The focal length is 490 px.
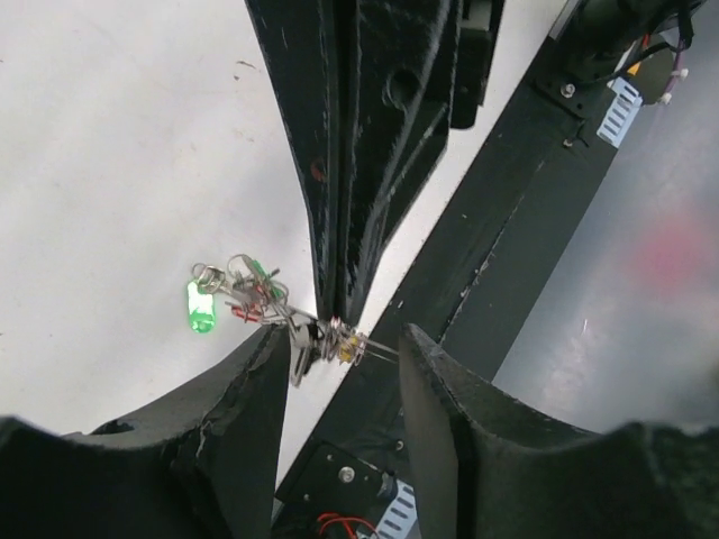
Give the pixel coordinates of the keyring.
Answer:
(252,294)

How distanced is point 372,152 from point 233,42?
1.274ft

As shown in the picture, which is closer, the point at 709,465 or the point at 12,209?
the point at 709,465

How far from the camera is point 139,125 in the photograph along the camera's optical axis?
1.411ft

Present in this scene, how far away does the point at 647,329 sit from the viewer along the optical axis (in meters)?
0.510

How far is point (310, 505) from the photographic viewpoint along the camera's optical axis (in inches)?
17.37

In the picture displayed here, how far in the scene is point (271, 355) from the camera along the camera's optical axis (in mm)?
115

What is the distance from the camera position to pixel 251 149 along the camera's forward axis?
0.447 m

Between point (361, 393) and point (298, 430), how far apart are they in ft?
0.216

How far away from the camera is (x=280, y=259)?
17.51 inches

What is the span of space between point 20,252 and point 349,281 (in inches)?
14.98

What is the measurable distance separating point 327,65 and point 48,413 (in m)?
0.415

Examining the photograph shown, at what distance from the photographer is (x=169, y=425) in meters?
0.073

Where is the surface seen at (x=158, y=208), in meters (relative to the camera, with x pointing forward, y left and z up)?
(0.428, 0.178, 0.054)

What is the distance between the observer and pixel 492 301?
1.574 ft

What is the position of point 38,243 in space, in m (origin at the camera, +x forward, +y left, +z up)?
(0.408, 0.275, 0.023)

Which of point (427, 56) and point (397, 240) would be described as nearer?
point (427, 56)

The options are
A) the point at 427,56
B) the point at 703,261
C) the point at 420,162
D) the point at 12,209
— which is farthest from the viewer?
the point at 703,261
